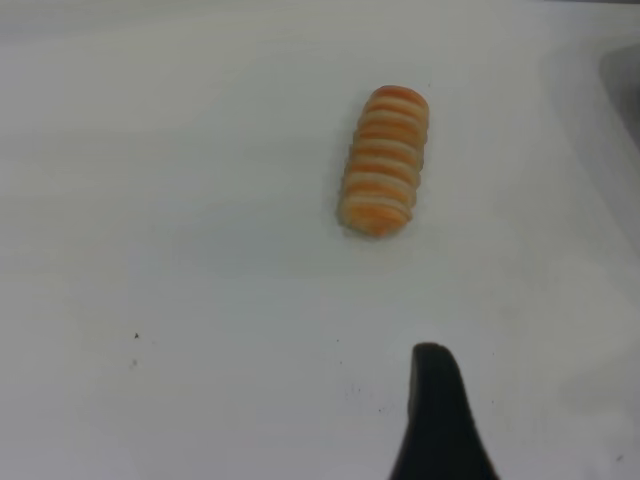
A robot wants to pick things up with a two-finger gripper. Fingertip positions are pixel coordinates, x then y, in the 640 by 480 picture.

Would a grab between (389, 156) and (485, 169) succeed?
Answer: No

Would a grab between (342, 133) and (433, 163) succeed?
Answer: Yes

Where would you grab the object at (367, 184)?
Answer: [[337, 152], [431, 176]]

